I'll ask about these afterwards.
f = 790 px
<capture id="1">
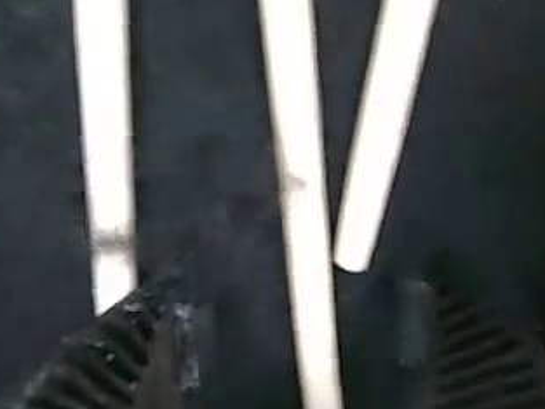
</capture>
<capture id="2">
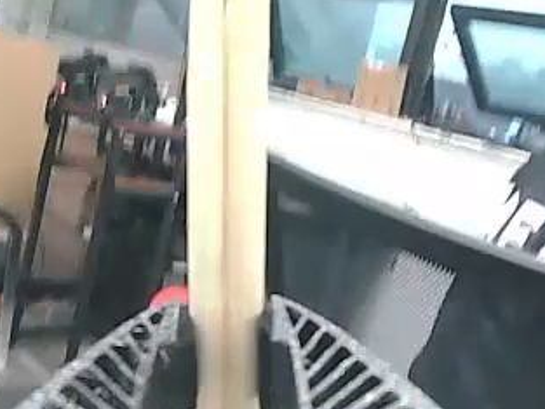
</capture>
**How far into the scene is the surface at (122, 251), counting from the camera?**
166.1 cm

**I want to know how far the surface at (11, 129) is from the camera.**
179.2 cm

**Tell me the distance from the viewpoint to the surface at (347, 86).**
274.4 cm

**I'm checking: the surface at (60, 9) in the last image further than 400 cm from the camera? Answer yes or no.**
No

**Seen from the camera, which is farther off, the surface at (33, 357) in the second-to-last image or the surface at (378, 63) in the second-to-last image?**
The surface at (33, 357) in the second-to-last image

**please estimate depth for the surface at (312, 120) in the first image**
11.2 cm

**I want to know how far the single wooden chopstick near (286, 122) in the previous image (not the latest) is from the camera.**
11.2 cm

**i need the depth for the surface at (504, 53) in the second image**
241.3 cm

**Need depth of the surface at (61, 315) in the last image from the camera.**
181.8 cm

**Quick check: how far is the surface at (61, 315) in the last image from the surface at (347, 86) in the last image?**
136.3 cm

